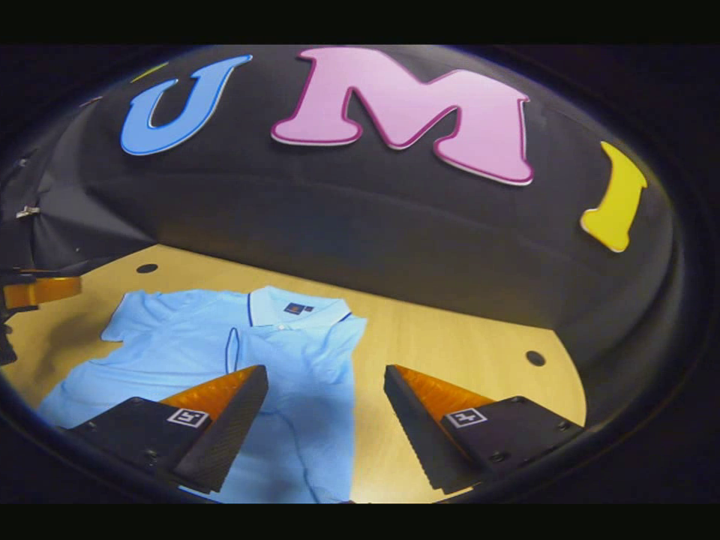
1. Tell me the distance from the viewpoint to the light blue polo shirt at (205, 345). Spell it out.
two hundred fifty-four millimetres
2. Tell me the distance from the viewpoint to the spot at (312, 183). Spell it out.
three hundred thirty-two millimetres
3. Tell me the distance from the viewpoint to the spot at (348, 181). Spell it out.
three hundred twenty-three millimetres
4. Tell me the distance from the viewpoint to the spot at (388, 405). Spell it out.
two hundred forty-four millimetres
